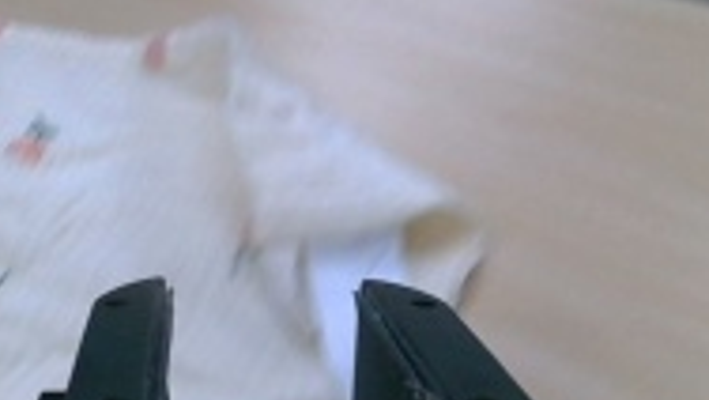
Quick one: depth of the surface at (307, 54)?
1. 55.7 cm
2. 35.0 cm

2.

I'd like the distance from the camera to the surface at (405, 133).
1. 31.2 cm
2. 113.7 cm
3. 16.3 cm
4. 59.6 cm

1.

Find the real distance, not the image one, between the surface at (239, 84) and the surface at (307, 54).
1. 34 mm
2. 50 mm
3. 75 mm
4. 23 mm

1.

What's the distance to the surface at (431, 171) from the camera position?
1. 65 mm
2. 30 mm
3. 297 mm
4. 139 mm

3.

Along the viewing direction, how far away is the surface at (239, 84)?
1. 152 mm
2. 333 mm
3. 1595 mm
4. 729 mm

2.

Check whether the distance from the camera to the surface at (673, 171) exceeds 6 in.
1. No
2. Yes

2.

